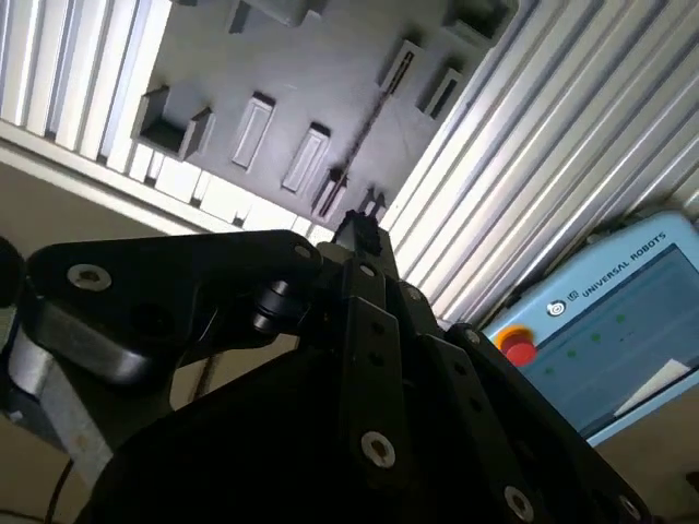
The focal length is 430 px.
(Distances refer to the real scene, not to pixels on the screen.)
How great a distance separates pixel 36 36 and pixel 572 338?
50.5 cm

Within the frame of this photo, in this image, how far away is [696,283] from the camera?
0.382 meters

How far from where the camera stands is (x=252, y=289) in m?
0.100

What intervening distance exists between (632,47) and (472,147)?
0.431 ft

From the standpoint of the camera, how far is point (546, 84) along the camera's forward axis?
1.070 ft

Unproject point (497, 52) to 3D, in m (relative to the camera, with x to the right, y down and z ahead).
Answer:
(0.109, -0.153, 0.315)

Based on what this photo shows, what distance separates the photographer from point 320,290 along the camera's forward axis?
0.107 m

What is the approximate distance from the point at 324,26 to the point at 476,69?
116mm

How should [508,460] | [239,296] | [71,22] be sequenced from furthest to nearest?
[71,22] → [239,296] → [508,460]

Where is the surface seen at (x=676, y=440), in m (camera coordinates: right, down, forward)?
(1.286, 0.704, 1.676)

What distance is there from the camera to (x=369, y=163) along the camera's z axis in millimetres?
346

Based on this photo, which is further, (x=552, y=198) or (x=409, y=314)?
(x=552, y=198)

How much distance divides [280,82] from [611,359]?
40.1cm

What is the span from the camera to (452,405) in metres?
0.081

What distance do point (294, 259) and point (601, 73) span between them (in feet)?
1.081

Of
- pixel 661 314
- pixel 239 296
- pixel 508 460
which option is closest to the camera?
pixel 508 460

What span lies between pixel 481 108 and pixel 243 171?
19.4 cm

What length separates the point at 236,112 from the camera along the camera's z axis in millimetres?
324

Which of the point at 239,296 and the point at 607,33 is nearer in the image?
the point at 239,296

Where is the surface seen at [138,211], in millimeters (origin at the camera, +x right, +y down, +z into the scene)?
(-181, -43, 371)

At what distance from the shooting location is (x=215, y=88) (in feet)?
1.039

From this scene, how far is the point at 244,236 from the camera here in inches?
4.11

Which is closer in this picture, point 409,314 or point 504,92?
point 409,314
